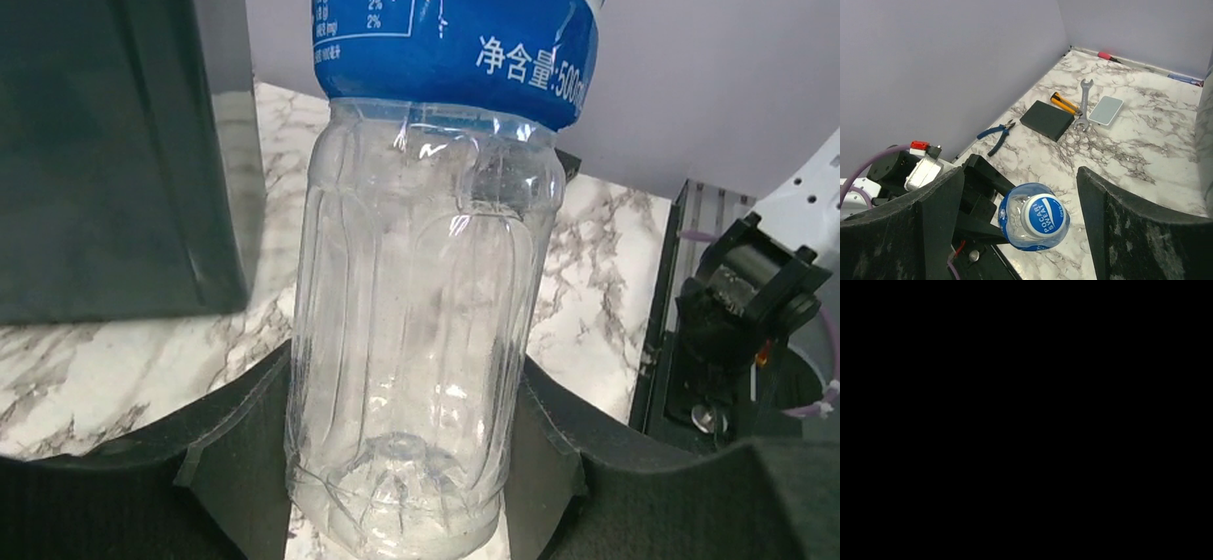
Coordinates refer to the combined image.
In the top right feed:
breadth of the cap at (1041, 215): 30 mm
